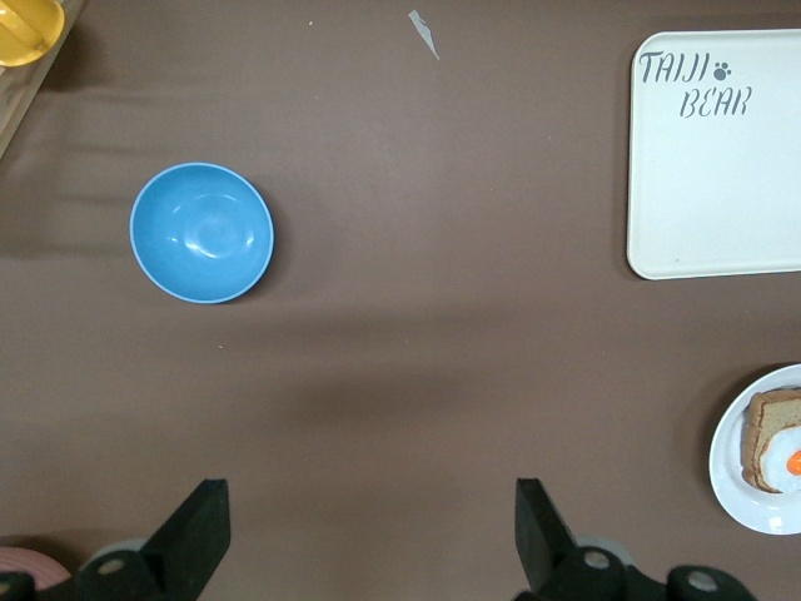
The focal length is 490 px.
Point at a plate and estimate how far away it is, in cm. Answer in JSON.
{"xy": [716, 94], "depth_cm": 52.7}
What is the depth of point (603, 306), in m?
0.560
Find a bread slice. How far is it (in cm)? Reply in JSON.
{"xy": [774, 410], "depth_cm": 55.1}
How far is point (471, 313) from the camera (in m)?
0.550
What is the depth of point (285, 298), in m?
0.530
